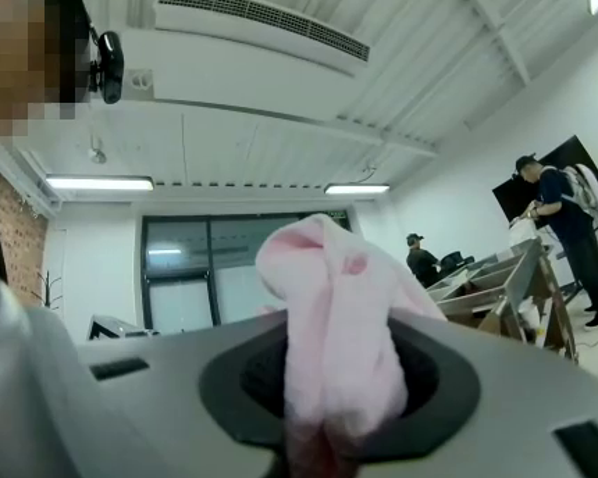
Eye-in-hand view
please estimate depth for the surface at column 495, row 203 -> Around 2169 mm.
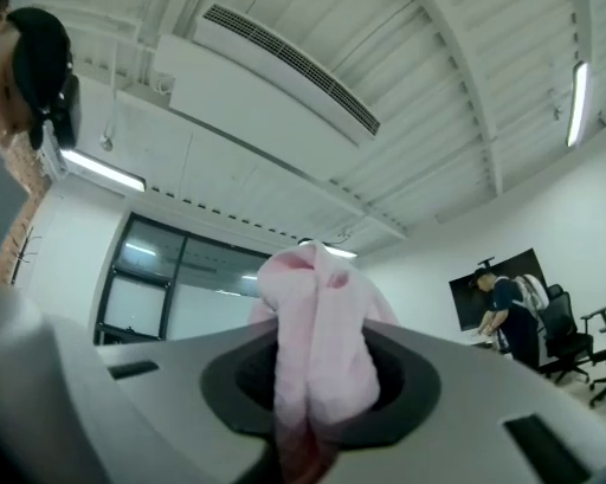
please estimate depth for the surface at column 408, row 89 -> Around 1009 mm.
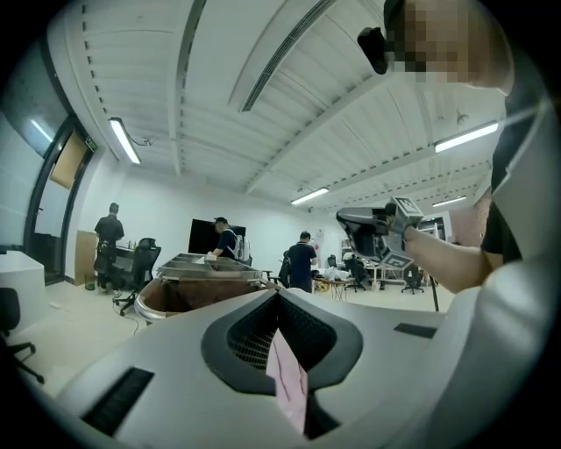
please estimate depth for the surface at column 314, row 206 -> Around 4969 mm.
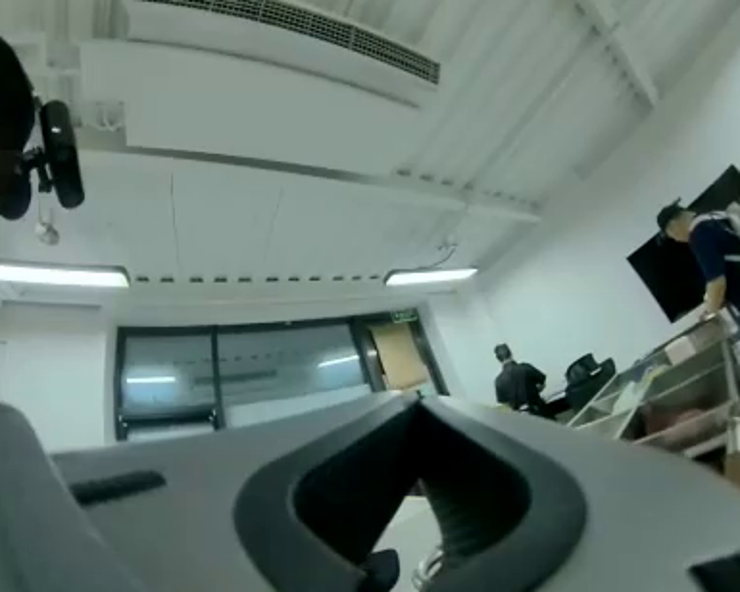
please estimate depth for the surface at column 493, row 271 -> Around 3749 mm.
